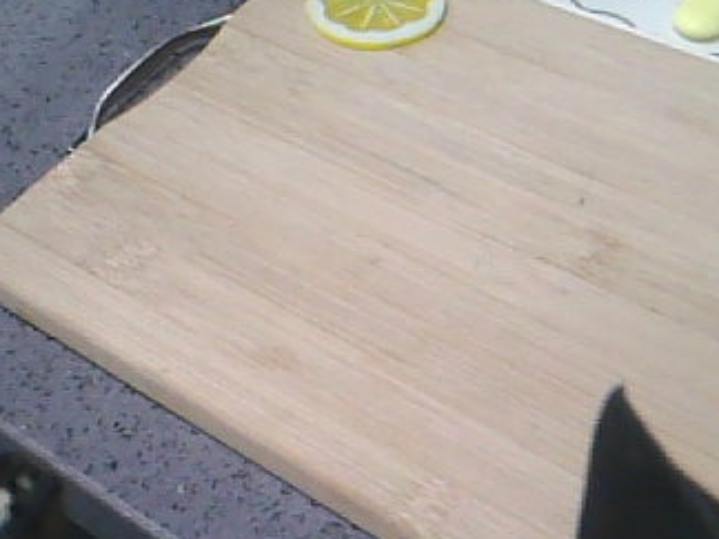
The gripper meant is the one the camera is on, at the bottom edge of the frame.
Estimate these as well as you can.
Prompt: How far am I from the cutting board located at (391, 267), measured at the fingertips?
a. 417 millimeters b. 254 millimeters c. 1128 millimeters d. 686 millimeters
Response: b.

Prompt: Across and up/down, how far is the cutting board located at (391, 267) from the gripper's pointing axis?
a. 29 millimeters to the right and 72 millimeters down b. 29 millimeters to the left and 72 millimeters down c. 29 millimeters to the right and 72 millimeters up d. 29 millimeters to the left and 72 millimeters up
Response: a.

